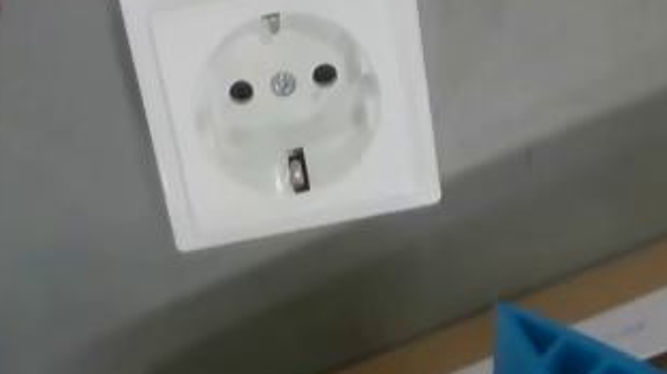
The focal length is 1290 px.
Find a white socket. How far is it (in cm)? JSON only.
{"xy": [270, 24], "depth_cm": 27.3}
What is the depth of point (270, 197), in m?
0.285
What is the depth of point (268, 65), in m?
0.287
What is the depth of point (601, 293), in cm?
33.1
